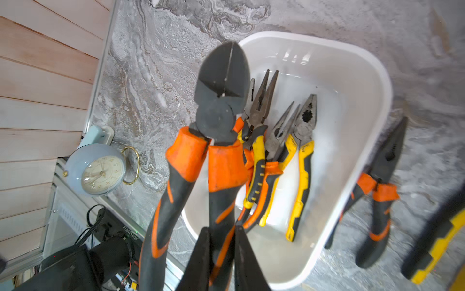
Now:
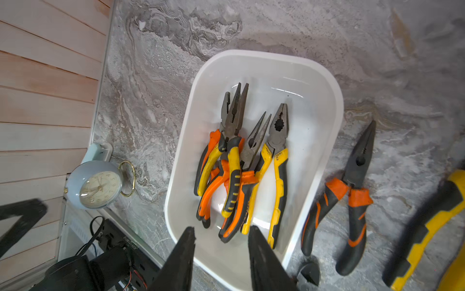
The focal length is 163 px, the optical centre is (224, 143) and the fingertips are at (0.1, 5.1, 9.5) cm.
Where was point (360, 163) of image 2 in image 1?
[389, 159]
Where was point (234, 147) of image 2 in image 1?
[260, 135]
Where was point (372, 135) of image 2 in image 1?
[403, 132]
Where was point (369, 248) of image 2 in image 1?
[389, 242]
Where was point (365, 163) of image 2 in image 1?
[393, 158]
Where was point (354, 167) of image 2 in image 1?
[383, 162]
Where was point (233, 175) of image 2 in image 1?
[259, 165]
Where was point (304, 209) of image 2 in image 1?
[339, 204]
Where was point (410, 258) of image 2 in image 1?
[433, 252]
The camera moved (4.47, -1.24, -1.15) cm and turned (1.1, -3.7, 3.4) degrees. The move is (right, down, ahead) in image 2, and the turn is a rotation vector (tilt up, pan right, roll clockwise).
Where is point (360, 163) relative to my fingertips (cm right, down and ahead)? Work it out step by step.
Match in image 1: (389, 159)
Lens distortion: small
With the camera's turn undone = (389, 159) rotated by (-1.1, 3.7, -3.4) degrees = (413, 153)
Parallax in x = 413 − 360 = 53 px
Pixels from centre = 413 − 224 = 189 px
Depth = (focal length × move right − pixels from centre × move ahead) / parallax = (163 × 4.47 − 189 × (-1.15)) / 53 = (728.61 − (-217.35)) / 53 = 945.96 / 53 = 17.8 cm
Right of the camera ≈ 15.1 cm
Down from the camera ≈ 2.1 cm
Offset = (right, down, depth) − fingertips = (15.1, 2.1, 17.8) − (0.1, 5.1, 9.5) = (15.0, -3.0, 8.3) cm
Between the fingers? no
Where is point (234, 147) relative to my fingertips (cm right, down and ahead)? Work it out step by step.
Match in image 1: (260, 135)
Lens distortion: small
With the camera's turn undone = (260, 135) rotated by (-1.1, 3.7, -3.4) degrees = (271, 136)
Parallax in x = 271 − 234 = 37 px
Pixels from centre = 271 − 224 = 47 px
Depth = (focal length × move right − pixels from centre × move ahead) / parallax = (163 × 4.47 − 47 × (-1.15)) / 37 = (728.61 − (-54.05)) / 37 = 782.66 / 37 = 21.2 cm
Right of the camera = (x − centre x) × depth / focal length = (234 − 224) × 21.2 / 163 = 1.3 cm
Down from the camera = (y − centre y) × depth / focal length = (147 − 143) × 21.2 / 163 = 0.5 cm
Offset = (right, down, depth) − fingertips = (1.3, 0.5, 21.2) − (0.1, 5.1, 9.5) = (1.2, -4.6, 11.7) cm
Between the fingers? no
